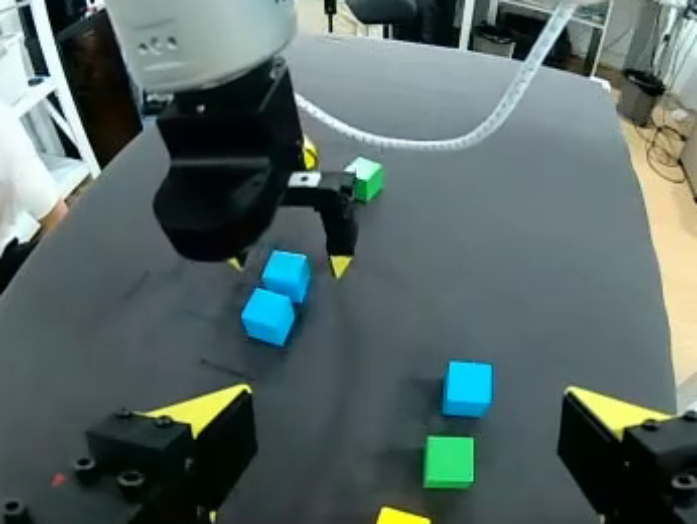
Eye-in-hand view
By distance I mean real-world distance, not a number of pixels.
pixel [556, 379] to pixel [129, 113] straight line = 210.1 cm.
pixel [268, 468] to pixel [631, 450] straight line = 25.8 cm.
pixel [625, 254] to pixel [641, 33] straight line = 266.8 cm.
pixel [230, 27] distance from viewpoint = 16.0 cm.
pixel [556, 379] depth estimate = 29.8 cm.
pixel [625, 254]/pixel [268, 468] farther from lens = Pixel [625, 254].
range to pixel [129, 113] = 178.8 cm.
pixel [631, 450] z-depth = 6.4 cm.
